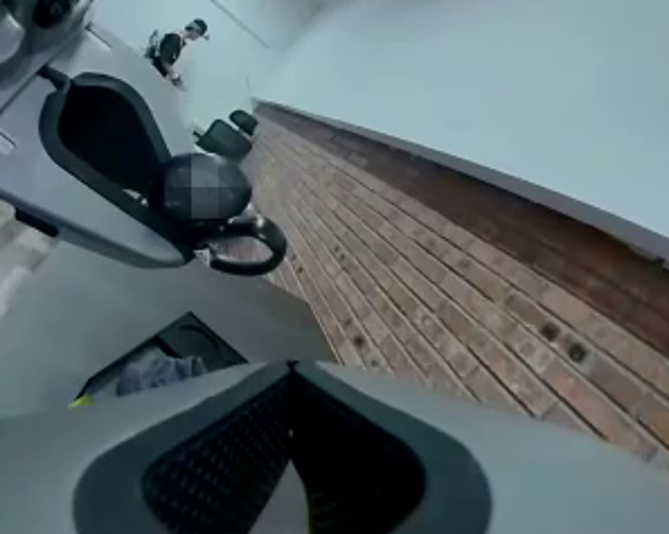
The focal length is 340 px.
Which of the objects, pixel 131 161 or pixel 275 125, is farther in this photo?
pixel 275 125

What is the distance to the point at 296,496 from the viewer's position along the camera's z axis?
503mm

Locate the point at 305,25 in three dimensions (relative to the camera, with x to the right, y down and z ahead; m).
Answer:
(-0.326, -3.068, 3.669)

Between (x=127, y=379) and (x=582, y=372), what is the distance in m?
0.746

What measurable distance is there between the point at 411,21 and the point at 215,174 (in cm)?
190.6

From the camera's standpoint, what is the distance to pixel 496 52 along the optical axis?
3.028ft

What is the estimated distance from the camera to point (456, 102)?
3.213ft

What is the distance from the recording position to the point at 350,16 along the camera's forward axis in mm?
2394

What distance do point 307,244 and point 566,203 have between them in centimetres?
106.0

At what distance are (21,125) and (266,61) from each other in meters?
4.481

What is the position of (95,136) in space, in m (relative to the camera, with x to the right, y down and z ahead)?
(-0.119, -0.061, 0.137)

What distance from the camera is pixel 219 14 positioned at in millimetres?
3264

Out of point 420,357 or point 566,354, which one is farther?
point 420,357

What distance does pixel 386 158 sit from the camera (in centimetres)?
137.3

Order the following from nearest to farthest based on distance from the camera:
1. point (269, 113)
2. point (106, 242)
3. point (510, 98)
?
1. point (106, 242)
2. point (510, 98)
3. point (269, 113)

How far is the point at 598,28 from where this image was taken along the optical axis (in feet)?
2.139

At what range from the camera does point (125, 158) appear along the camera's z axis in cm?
14.6

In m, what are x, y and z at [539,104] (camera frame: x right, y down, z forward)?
(0.529, -0.385, 0.738)

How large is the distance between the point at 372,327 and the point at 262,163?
195.9 cm

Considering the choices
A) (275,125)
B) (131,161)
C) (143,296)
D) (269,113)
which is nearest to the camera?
(131,161)

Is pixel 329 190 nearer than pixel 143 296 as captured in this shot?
No

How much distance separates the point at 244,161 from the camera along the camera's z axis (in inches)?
118.34

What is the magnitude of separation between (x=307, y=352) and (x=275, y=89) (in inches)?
114.70
